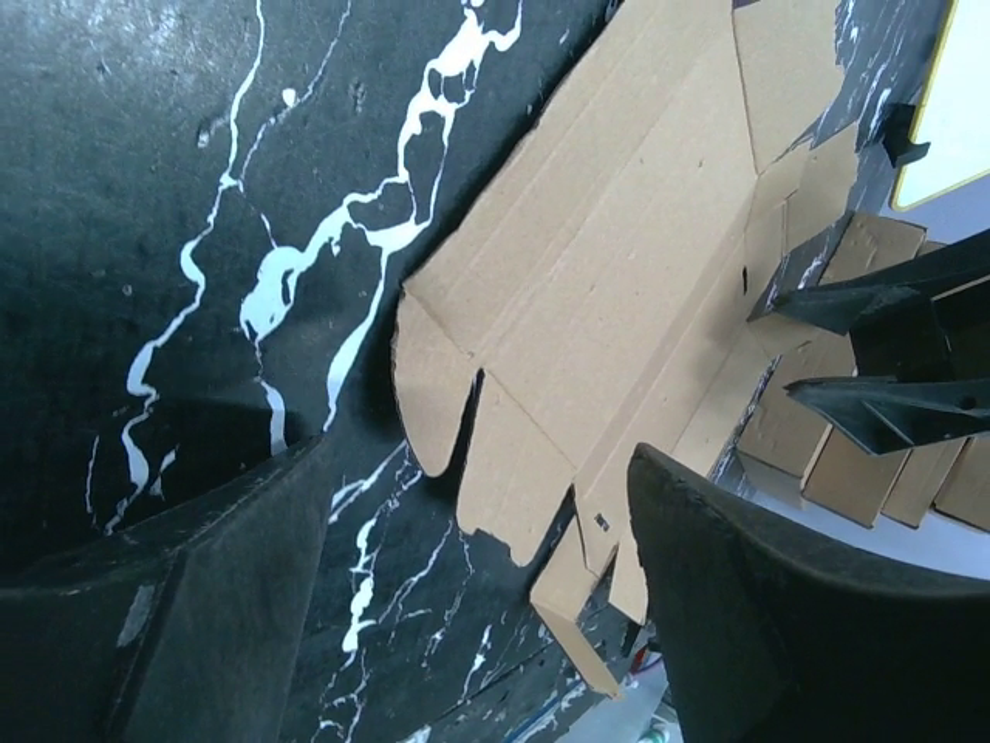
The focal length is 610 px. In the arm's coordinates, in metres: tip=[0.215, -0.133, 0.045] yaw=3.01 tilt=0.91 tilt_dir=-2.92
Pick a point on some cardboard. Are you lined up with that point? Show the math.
Cardboard: pixel (596, 285)
Going straight down, the gripper lands at: (413, 417)
Error right in the picture ≈ 0.103 m
Error up in the picture ≈ -0.002 m
Picture right, in the arm's axes = (cos(yaw), sin(yaw)) = (cos(3.01), sin(3.01)) = (-0.991, 0.131)
Picture up, in the arm's axes = (-sin(yaw), cos(yaw)) = (-0.131, -0.991)
Move = error right * picture right + error up * picture up = 0.103 * (-0.991, 0.131) + (-0.002) * (-0.131, -0.991) = (-0.102, 0.015) m
Target = tip + move = (0.215, -0.133) + (-0.102, 0.015) = (0.113, -0.118) m
Distance to move = sqrt((-0.102)^2 + 0.015^2) = 0.103 m
Lined up (within 0.02 m)? 0.103 >= 0.02, so no
